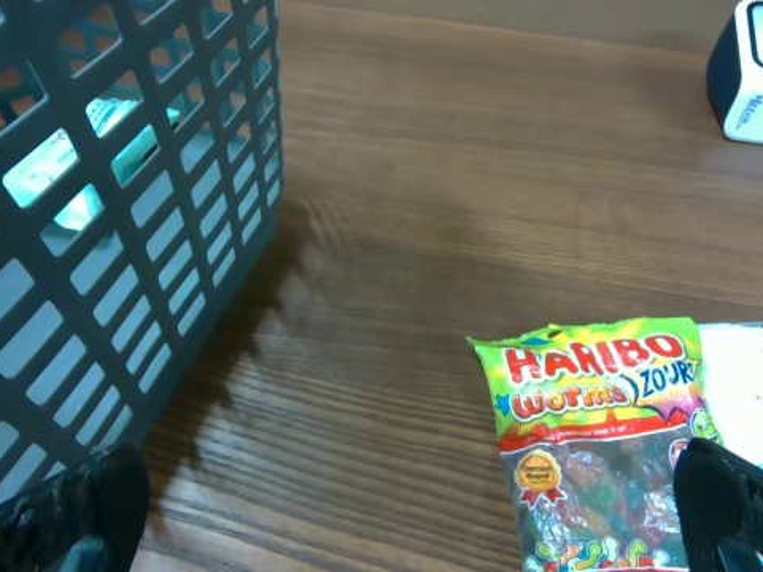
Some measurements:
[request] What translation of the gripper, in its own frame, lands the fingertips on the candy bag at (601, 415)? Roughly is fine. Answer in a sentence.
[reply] Move 0.10 metres right, 0.12 metres down and 0.15 metres forward.
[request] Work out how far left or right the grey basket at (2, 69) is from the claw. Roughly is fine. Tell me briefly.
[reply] Close to 0.11 metres left.
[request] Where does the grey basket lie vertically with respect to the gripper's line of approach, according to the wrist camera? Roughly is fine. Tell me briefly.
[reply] 0.06 metres up in the wrist view.
